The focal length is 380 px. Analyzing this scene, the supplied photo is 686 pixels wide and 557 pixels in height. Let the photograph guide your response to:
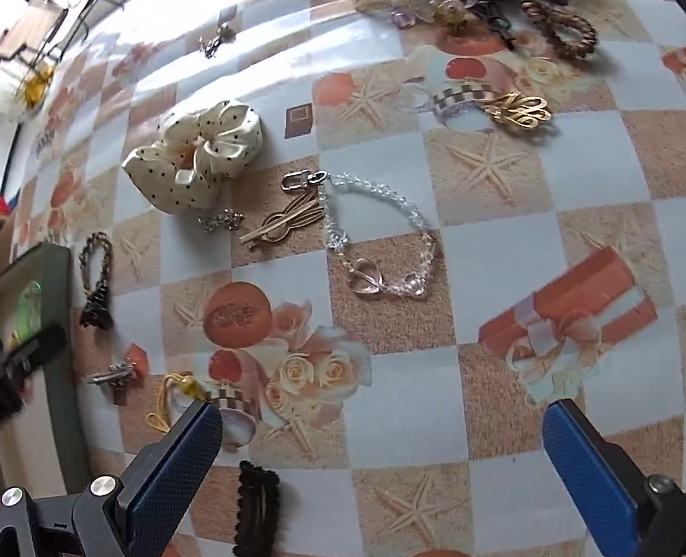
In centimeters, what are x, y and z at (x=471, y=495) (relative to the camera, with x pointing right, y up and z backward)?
(6.8, -11.9, -17.6)

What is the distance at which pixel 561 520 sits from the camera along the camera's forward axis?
0.511ft

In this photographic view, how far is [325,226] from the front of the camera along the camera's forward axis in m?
0.226

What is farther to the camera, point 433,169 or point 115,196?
point 115,196

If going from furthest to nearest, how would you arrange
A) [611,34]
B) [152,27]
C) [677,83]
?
[152,27], [611,34], [677,83]

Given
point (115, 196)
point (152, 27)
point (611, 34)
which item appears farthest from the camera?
point (152, 27)

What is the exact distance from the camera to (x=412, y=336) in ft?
0.658

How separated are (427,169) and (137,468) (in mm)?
202

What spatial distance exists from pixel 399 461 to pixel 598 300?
141 mm

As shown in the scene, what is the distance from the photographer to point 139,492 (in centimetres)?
6.6

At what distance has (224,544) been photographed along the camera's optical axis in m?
0.215

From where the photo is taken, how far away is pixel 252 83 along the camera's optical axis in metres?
0.267

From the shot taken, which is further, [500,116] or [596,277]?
[500,116]

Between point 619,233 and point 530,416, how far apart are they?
0.376ft

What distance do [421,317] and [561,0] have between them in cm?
26.6

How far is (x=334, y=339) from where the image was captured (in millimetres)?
214

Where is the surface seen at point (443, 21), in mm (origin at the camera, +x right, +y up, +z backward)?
(66, 185, -221)

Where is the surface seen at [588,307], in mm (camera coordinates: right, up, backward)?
(130, -14, -173)

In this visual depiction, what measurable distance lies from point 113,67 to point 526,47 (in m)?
0.437

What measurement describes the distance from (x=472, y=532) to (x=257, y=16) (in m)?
0.427

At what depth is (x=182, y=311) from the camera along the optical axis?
0.251 meters

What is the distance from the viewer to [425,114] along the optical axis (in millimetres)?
219

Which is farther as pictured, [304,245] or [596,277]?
[304,245]
